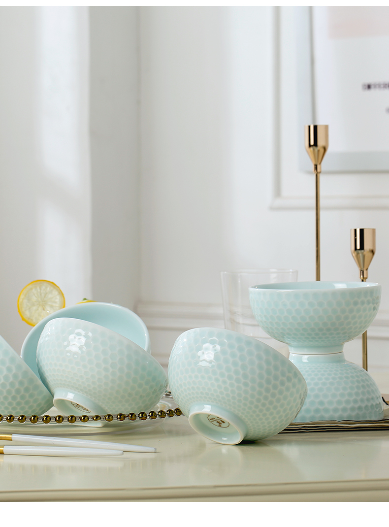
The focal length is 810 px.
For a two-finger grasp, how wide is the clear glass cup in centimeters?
about 7.4 cm

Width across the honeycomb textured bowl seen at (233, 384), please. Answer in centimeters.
about 9.7 cm

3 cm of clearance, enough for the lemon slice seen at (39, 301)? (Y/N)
N

